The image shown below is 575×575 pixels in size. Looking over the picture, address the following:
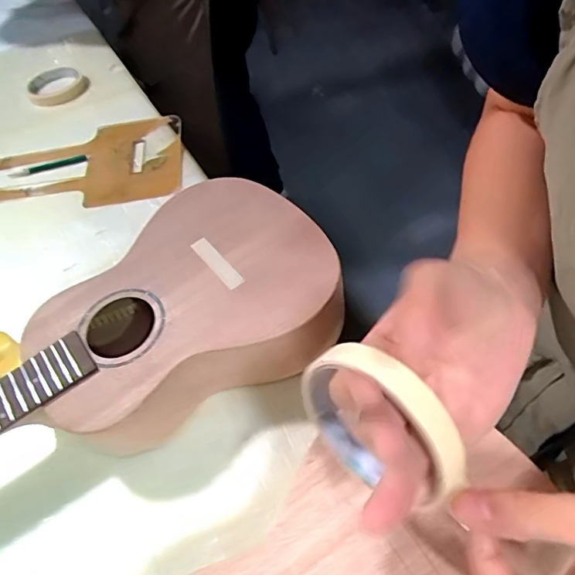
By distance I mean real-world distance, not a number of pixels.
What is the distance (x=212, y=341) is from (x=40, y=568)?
206mm

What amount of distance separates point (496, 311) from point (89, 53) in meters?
0.833

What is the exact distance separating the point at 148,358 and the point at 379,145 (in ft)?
5.667

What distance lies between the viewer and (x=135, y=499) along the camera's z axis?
38.2 cm

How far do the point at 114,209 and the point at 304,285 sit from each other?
312 mm

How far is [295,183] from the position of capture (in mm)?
1694

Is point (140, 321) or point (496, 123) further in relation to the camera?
point (140, 321)

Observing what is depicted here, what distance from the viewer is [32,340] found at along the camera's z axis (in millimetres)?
419

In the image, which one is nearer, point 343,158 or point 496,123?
point 496,123

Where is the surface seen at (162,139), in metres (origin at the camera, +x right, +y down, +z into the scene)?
(-0.168, -0.200, 0.659)

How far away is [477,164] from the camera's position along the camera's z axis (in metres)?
0.340

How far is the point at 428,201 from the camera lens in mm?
2104

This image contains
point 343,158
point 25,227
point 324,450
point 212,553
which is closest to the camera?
point 324,450

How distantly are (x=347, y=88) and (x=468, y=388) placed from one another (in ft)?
5.812

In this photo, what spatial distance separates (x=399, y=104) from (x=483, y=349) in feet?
6.223

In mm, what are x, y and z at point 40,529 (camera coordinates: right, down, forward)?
(-190, 186, 376)

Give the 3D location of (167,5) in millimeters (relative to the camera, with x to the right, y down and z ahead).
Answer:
(-202, -473, 820)

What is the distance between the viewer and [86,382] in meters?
0.381

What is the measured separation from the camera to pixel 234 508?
37.8 centimetres

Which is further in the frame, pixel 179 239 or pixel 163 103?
pixel 163 103

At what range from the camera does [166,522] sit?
1.225ft

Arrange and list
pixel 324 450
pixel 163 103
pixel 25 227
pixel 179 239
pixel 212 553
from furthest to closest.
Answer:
pixel 163 103
pixel 25 227
pixel 179 239
pixel 212 553
pixel 324 450

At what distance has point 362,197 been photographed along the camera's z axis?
1.932 meters
